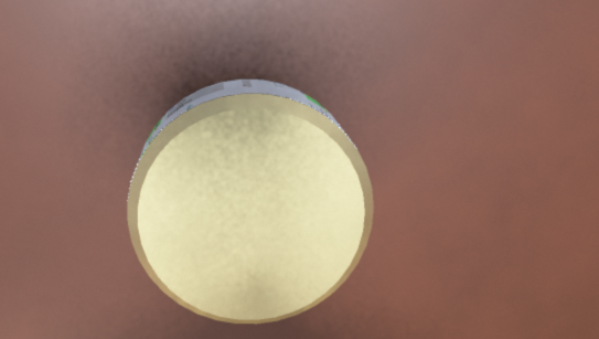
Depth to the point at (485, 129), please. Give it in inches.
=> about 10.2 inches
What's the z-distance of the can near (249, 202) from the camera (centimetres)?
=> about 21.9 centimetres
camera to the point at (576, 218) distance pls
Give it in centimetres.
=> about 27.6 centimetres
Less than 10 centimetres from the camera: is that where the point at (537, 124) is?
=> no
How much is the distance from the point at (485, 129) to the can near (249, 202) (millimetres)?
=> about 100 millimetres
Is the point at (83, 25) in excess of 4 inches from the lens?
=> yes
